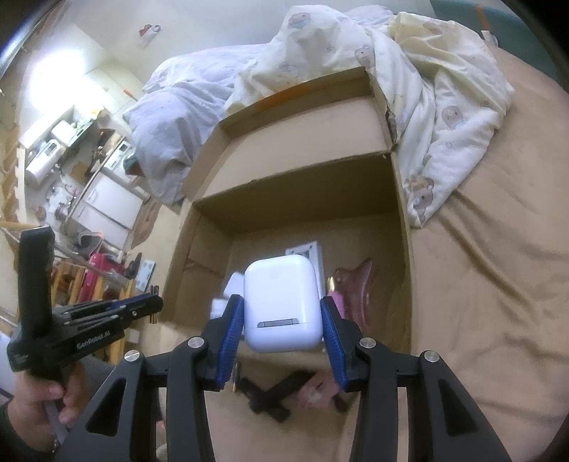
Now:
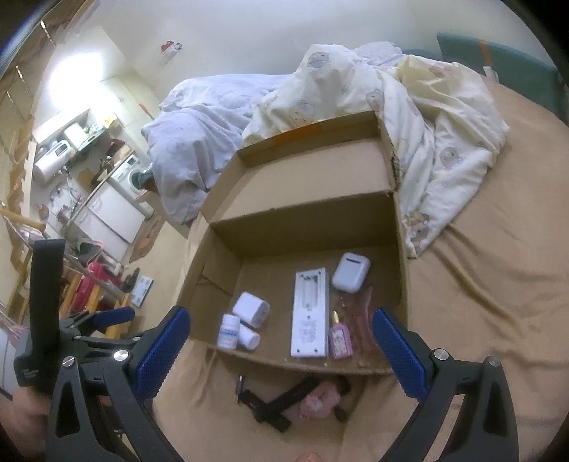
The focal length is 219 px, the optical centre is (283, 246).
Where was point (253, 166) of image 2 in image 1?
[237, 137]
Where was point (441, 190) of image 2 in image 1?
[446, 152]
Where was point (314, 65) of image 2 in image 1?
[295, 26]
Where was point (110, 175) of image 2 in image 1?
[103, 164]
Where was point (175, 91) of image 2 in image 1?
[158, 72]
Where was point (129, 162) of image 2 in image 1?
[121, 149]
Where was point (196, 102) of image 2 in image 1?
[179, 79]
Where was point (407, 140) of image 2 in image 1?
[404, 97]
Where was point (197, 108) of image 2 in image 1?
[179, 85]
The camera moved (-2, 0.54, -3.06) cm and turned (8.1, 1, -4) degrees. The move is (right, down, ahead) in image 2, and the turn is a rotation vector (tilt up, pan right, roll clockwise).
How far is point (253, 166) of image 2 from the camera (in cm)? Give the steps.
Same point in image 1: (237, 137)
Lens distortion: too large to triangulate
Estimated depth ≈ 44.2 cm
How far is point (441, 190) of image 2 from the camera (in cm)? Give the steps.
Same point in image 1: (446, 152)
Lens distortion: too large to triangulate
Estimated depth ≈ 26.2 cm
